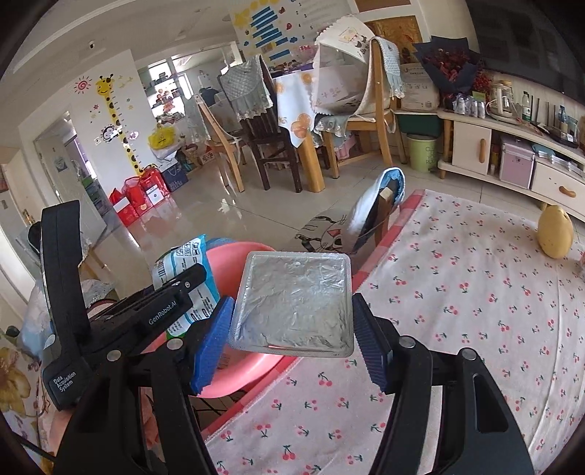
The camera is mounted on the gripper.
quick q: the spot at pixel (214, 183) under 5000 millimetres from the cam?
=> yes
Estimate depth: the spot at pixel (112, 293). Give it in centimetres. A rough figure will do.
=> It's about 59 centimetres away.
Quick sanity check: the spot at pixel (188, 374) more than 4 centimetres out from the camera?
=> yes
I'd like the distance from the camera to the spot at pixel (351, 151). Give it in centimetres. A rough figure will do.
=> 173 centimetres from the camera.
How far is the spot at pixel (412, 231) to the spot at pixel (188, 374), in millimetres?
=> The distance is about 347 millimetres.
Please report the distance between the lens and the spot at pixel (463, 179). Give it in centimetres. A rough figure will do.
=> Its depth is about 110 centimetres.
